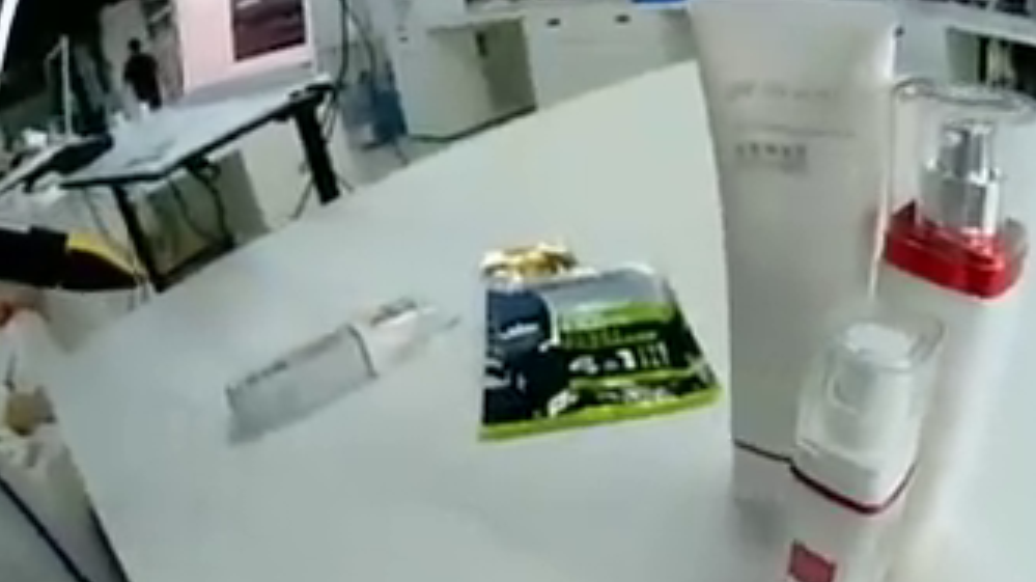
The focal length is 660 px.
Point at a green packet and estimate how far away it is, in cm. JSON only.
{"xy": [583, 343], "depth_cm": 36.8}
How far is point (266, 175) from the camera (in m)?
2.07
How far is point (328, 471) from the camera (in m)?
0.32
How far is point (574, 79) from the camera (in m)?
2.80
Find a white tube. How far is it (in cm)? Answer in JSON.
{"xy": [791, 63], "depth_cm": 15.5}
